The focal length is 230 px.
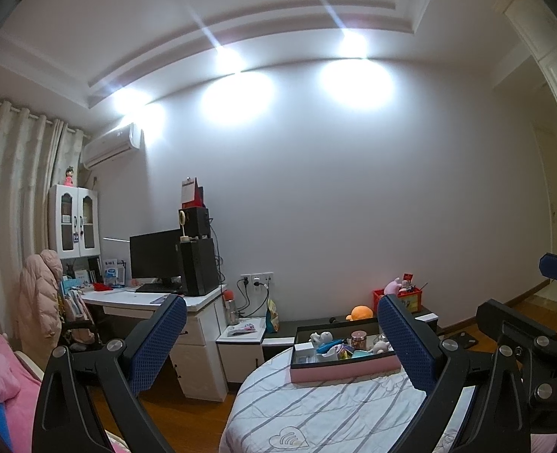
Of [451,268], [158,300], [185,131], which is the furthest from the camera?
[185,131]

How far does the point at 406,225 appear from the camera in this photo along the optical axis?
155.5 cm

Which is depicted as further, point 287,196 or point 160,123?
point 160,123

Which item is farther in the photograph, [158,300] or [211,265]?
[211,265]

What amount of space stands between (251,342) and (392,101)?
6.962 ft

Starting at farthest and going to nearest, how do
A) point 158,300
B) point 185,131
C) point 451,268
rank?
1. point 185,131
2. point 451,268
3. point 158,300

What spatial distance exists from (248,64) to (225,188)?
115.3 cm

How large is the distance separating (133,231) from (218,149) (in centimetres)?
107.6

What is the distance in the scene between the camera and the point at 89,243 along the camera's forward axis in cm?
173.9

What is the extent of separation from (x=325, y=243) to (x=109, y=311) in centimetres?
165.0

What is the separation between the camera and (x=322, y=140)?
5.372 ft

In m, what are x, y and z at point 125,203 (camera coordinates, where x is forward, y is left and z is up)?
(1.841, 1.447, 0.223)

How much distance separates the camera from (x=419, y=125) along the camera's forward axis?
5.096 feet

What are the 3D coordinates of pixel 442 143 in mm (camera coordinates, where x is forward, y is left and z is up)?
(1525, -1401, 719)

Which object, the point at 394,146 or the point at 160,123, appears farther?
the point at 160,123

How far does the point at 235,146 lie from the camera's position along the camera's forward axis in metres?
1.710

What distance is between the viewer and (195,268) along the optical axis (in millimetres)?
1376

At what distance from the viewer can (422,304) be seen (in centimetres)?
152.0

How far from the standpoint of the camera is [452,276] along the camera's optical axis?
58.65 inches

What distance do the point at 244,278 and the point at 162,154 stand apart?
129.0 cm

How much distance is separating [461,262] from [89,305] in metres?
3.103

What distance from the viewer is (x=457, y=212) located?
59.05 inches

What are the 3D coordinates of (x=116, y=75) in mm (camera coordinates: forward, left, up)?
(1342, 1449, 1350)
